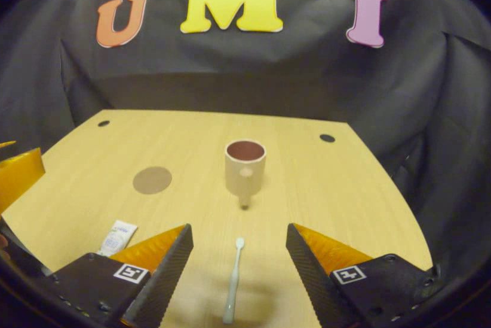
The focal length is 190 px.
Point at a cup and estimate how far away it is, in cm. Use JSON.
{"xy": [245, 151], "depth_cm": 38.8}
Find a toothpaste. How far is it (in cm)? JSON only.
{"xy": [118, 237], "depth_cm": 23.1}
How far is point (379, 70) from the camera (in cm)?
53.0
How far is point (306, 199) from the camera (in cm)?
36.2
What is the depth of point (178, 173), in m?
0.413
